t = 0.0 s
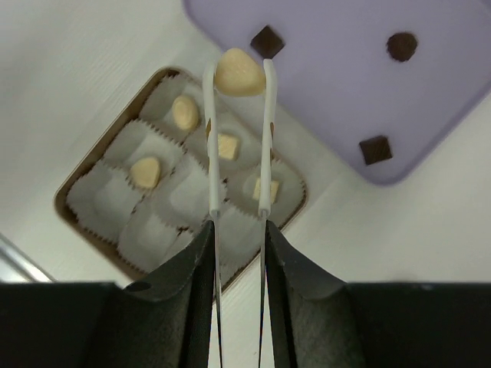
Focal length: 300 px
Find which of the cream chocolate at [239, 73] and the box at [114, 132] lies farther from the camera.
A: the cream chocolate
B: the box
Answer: B
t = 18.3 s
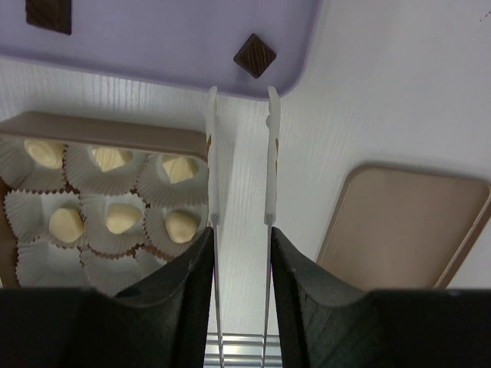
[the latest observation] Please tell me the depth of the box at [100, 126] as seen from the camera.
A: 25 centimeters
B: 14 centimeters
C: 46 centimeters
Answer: A
